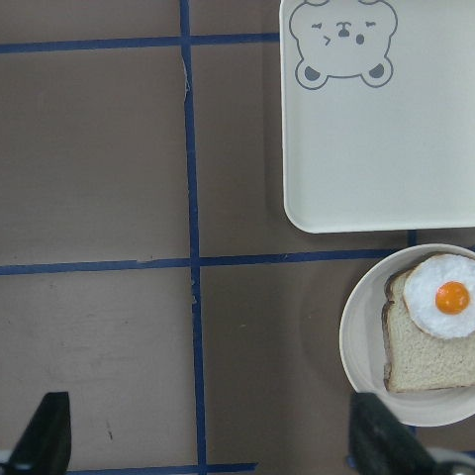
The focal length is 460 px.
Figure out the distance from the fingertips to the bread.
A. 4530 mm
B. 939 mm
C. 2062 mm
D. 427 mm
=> D
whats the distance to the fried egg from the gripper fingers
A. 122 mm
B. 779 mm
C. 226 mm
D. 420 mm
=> D
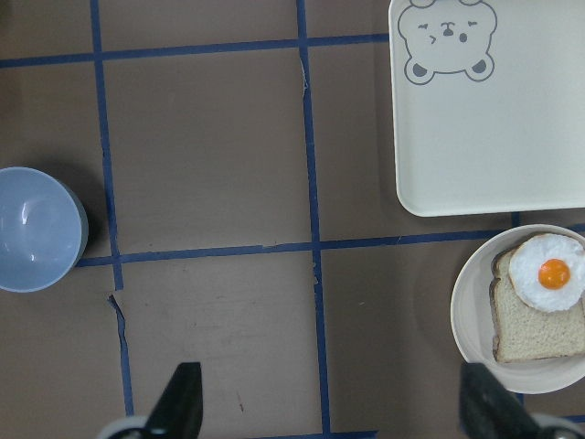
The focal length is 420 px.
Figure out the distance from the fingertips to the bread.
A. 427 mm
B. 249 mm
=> A
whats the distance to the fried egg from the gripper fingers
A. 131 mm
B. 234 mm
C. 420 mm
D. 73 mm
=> C
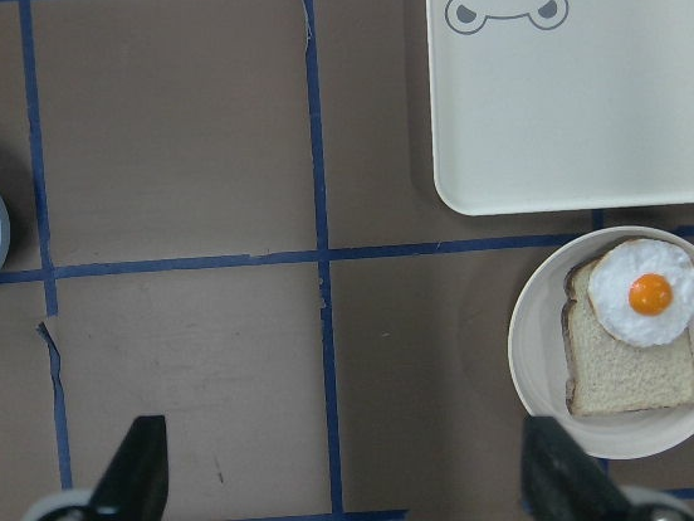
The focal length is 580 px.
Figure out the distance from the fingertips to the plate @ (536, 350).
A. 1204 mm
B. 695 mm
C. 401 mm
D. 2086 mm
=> C
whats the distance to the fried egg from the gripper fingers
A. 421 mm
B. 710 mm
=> A
